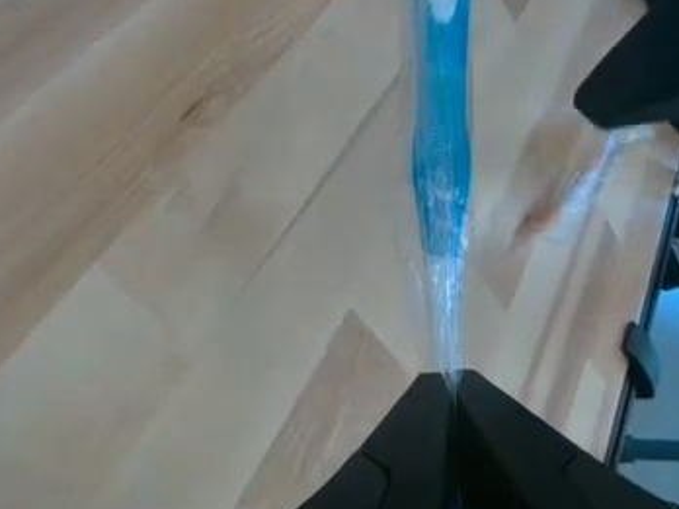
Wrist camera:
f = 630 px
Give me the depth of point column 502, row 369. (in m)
0.330 meters
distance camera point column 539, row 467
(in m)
0.068 meters
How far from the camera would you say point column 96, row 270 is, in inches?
7.7 inches
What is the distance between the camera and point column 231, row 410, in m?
0.219 meters
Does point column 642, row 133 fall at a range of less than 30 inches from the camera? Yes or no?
yes
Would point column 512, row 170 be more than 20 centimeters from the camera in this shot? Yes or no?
yes
